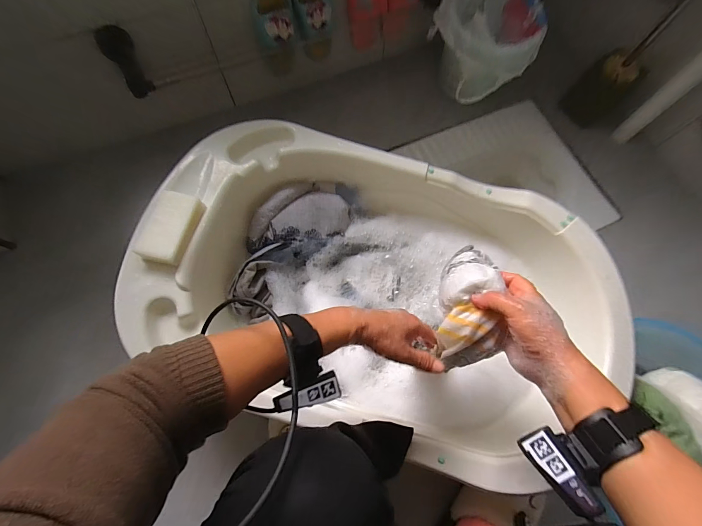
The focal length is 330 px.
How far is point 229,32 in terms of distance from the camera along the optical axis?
74.3 centimetres

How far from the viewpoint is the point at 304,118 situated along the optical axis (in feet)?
3.04

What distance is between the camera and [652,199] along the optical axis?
934 mm

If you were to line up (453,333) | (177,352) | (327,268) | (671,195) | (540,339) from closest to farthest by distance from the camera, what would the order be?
1. (177,352)
2. (540,339)
3. (453,333)
4. (327,268)
5. (671,195)

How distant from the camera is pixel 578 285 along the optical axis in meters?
0.61

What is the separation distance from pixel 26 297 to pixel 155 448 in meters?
1.03

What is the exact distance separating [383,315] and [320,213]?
1.174 ft

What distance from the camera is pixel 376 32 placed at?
84.9 cm

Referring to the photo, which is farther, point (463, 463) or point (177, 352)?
point (463, 463)

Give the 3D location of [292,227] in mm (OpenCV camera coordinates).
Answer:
(-120, -74, 674)

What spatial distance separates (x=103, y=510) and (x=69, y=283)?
1088 mm

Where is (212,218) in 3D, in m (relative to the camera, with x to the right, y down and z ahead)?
(-0.246, -0.078, 0.579)

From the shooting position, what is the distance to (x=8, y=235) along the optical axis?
0.77 m

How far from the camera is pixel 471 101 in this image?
2.882 ft

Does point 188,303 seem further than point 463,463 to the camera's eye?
Yes

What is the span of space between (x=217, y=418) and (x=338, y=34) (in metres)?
0.91

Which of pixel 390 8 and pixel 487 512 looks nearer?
pixel 487 512

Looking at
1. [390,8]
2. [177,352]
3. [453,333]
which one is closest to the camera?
[177,352]

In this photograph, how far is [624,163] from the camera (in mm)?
957

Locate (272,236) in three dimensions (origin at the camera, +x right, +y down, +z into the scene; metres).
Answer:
(-0.162, -0.055, 0.673)

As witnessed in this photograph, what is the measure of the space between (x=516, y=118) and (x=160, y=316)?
3.314ft

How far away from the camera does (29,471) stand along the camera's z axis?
0.17m

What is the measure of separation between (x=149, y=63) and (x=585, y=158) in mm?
1194
